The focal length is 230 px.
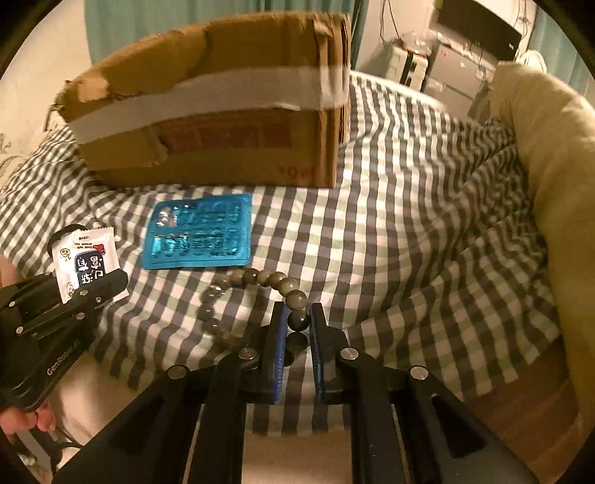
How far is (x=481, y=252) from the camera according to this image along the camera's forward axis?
0.144 meters

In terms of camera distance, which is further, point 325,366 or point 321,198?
point 321,198

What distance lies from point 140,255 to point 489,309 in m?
0.272

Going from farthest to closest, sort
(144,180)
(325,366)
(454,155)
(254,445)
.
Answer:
(454,155), (144,180), (254,445), (325,366)

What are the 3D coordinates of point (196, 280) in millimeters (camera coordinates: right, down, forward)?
(-78, 24, 164)

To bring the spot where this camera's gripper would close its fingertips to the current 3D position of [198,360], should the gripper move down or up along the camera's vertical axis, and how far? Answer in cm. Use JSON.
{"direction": "down", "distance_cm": 3.6}

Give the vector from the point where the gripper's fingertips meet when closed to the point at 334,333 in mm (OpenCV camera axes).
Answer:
(15, -1, -35)

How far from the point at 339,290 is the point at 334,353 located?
8.1 cm

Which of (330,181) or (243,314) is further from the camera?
(330,181)

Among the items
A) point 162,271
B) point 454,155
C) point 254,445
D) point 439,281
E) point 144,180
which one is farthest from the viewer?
point 454,155

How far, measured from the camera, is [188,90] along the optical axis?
0.112m

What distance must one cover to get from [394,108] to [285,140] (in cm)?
24.3

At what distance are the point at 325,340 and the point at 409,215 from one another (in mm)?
167

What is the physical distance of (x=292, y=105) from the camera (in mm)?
130

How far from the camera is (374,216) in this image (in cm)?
19.9

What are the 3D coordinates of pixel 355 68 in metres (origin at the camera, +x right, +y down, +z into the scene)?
(0.507, -1.567, 1.472)

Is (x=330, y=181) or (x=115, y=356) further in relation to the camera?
(x=330, y=181)

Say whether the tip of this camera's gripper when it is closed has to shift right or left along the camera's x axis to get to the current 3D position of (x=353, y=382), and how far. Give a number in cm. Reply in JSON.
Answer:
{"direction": "right", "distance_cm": 1.8}

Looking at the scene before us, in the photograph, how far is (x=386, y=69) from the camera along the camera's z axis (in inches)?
44.64

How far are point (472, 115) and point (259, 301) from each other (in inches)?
77.89

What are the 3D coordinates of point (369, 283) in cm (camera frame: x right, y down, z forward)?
(5.2, 2.4, 15.9)

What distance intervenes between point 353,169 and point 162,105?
0.189 m

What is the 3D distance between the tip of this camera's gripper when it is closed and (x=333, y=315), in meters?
0.032

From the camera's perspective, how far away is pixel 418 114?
0.271 metres

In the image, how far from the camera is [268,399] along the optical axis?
64mm

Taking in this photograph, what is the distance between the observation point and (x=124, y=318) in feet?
0.437

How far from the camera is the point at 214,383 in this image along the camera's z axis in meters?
0.061
